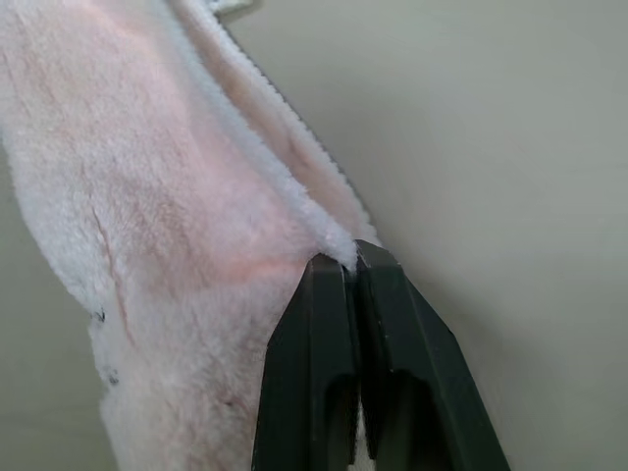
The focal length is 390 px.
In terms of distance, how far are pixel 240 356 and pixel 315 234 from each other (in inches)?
1.24

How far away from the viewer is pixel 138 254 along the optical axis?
0.324ft

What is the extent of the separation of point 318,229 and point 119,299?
5.2 cm

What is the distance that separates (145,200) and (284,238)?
0.140 ft

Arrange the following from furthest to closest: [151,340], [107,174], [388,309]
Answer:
[107,174] → [151,340] → [388,309]

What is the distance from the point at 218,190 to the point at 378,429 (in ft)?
0.24

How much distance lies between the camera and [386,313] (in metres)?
0.06

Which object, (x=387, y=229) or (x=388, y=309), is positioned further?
(x=387, y=229)

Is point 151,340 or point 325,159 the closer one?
point 151,340

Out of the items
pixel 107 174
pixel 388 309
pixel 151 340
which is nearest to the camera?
pixel 388 309

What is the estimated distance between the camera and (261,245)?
9.7 centimetres

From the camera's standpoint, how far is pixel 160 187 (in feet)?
0.36

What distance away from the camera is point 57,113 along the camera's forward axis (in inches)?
5.04

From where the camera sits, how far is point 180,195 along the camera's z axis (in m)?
0.11

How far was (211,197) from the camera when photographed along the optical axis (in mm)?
107

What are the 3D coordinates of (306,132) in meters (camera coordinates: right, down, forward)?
(0.000, -0.033, 0.128)

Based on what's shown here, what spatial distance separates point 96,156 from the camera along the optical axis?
11.7 centimetres

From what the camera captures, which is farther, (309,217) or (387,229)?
(387,229)

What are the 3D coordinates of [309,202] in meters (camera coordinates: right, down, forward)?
(0.000, -0.008, 0.098)

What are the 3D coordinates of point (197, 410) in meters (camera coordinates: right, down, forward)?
(-0.022, 0.035, 0.076)

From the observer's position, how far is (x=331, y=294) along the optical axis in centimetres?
7.0

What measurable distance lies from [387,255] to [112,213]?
75mm

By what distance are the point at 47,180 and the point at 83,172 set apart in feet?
0.04
